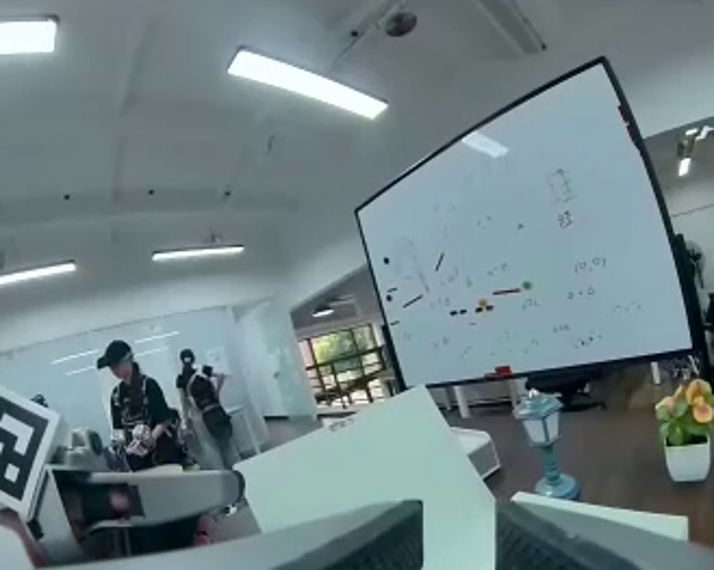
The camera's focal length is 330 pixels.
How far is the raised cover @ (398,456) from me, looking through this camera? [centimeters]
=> Around 43.6 cm
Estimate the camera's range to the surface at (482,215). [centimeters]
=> Around 105.9 cm
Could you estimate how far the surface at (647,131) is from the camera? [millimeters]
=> Around 1937 mm
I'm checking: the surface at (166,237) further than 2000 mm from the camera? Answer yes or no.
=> Yes
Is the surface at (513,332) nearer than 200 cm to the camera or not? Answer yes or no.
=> Yes
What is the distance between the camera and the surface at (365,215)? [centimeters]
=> Around 154.4 cm
